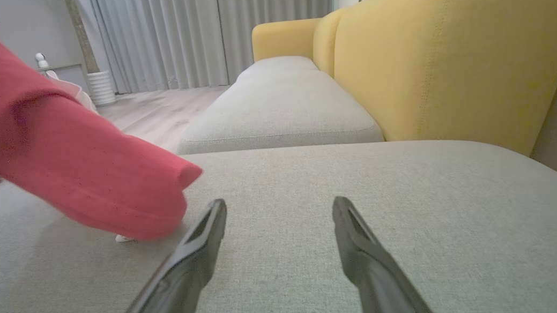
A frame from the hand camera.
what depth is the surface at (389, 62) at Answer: Roughly 72.3 centimeters from the viewpoint.
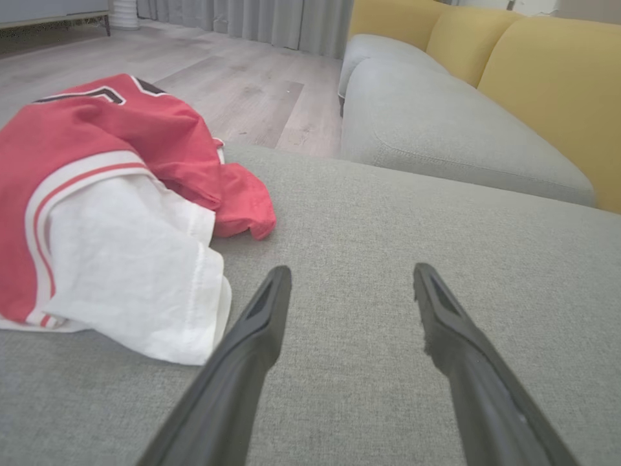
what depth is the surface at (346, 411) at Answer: Roughly 16.9 centimeters from the viewpoint.
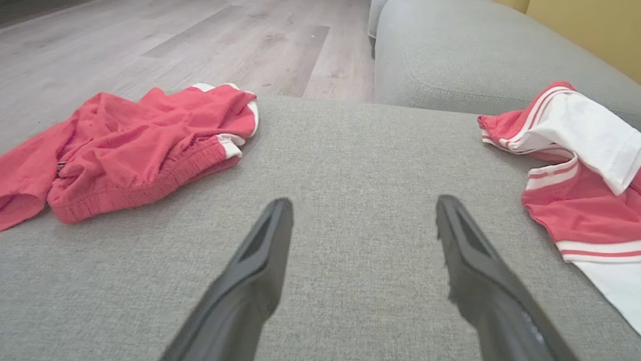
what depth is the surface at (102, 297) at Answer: Roughly 22.6 centimeters from the viewpoint.
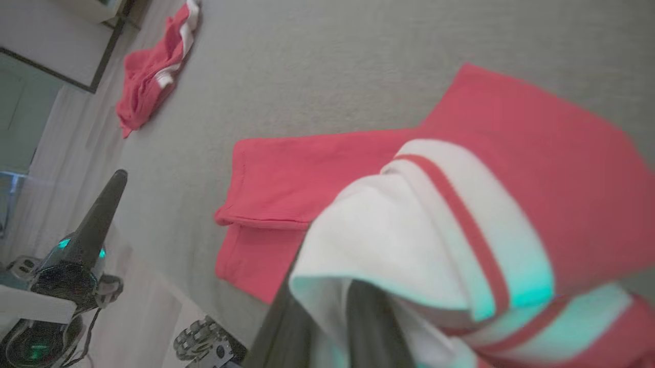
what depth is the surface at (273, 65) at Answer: Roughly 28.3 centimeters from the viewpoint.
